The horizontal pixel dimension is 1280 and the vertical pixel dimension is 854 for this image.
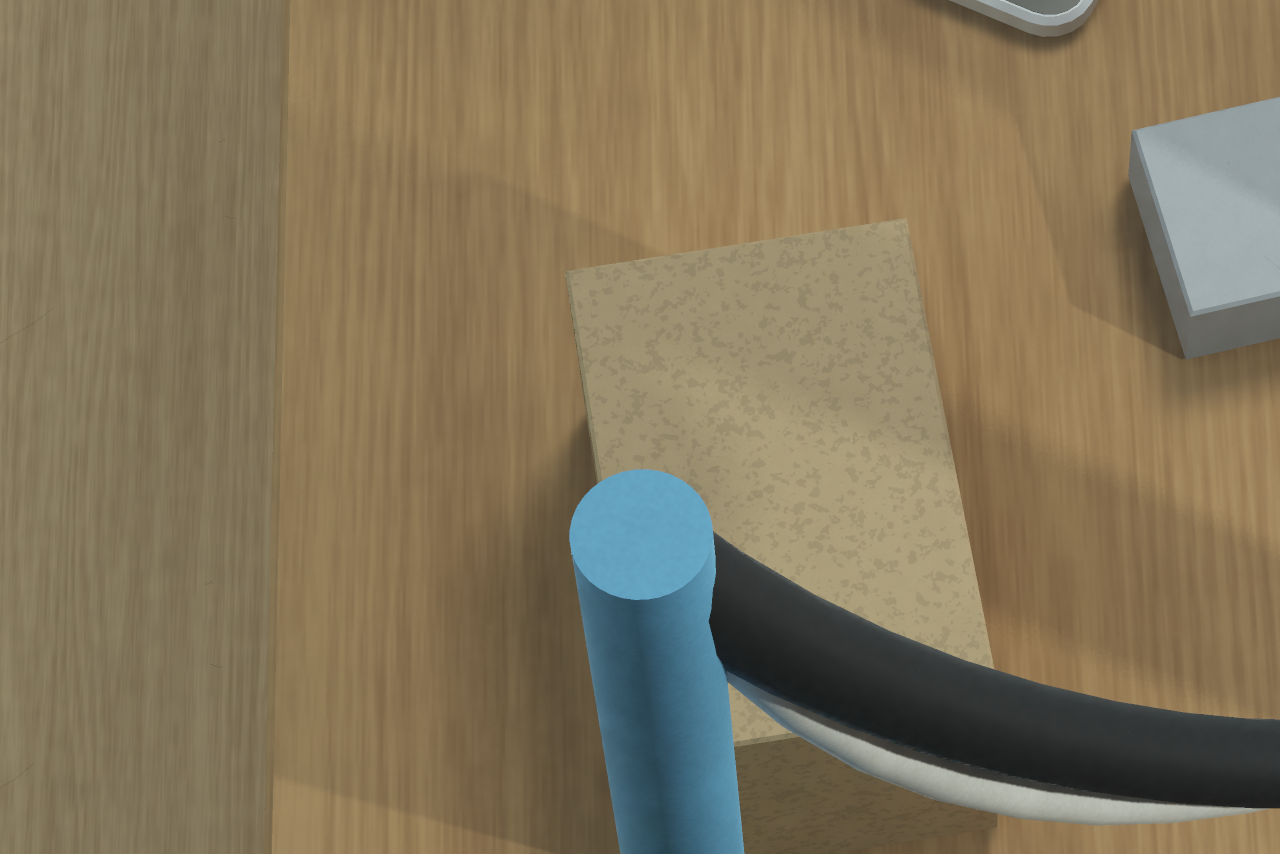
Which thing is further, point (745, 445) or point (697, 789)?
point (745, 445)

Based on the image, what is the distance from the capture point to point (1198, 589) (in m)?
1.044

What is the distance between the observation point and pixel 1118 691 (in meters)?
1.035

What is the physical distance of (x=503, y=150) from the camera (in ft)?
3.608

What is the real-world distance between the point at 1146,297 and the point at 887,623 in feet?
0.460

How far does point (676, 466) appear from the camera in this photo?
0.987 m

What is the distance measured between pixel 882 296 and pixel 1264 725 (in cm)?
28.4

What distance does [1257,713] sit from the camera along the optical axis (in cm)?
103.1

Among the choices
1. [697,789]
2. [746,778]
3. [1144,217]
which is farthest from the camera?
[1144,217]

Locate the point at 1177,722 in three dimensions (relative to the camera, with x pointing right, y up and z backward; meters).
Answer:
(0.078, -0.043, -0.705)

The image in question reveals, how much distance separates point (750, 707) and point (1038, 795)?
26.9 cm

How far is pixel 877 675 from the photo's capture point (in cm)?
62.2

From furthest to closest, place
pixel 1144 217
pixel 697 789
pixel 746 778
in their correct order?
1. pixel 1144 217
2. pixel 746 778
3. pixel 697 789

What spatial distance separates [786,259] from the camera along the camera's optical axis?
1006mm

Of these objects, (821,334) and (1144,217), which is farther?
(1144,217)

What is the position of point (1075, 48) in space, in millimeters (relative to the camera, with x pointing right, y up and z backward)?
(99, 86, -1103)

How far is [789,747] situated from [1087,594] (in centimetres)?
10.7

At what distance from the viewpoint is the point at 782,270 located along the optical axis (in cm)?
100.5

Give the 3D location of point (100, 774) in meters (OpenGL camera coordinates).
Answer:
(-0.190, -0.123, -1.717)

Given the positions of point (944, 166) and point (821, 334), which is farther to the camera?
point (944, 166)

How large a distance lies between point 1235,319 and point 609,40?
161 mm

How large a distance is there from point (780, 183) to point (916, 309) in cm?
10.1

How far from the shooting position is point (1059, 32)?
3.615 ft
